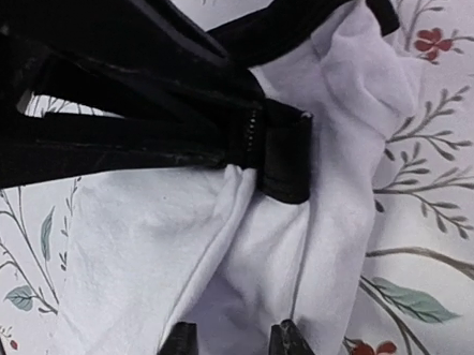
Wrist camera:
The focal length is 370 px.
Within 3.2 cm, is the end effector aimed at the white cloth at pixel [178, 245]? Return a boolean. true
What lateral correction lines the TCP up with the black waistband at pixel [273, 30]? right 1.4 cm
Up or down relative to the camera picture to get the arm pointing at the black waistband? up
Is the white cloth beyond where the jaws end up after a 1.3 cm advance along their pointing direction? Return a boolean. true
